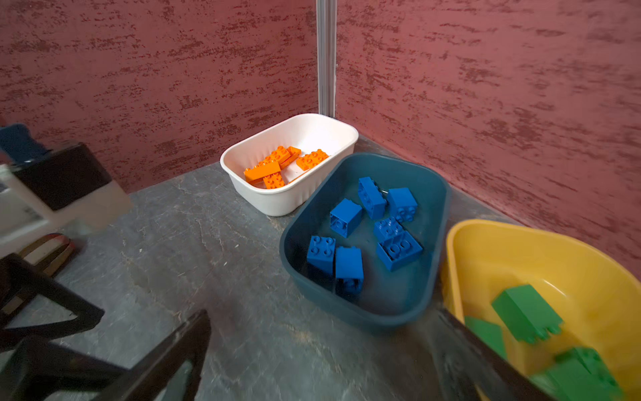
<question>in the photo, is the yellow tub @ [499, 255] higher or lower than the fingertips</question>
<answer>In the photo, the yellow tub @ [499, 255] appears higher than the fingertips.</answer>
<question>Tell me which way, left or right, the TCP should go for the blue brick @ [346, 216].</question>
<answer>Right, no doubt.</answer>
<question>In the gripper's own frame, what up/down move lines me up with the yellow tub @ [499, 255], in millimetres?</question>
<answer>It's 103mm down.</answer>
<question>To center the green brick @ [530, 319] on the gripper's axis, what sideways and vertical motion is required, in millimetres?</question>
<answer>The gripper should go 210mm right and 112mm down.</answer>
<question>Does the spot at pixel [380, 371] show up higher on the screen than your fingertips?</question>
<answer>Nope.</answer>
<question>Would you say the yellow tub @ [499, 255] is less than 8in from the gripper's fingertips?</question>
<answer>nope</answer>
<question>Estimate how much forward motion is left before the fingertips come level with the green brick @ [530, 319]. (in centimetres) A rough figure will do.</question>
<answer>8cm more.</answer>
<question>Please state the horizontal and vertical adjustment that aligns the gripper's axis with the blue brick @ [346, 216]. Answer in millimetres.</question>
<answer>It's 45mm right and 84mm down in the gripper's frame.</answer>
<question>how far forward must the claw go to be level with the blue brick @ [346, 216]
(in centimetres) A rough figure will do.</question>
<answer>I'd say 21cm.</answer>
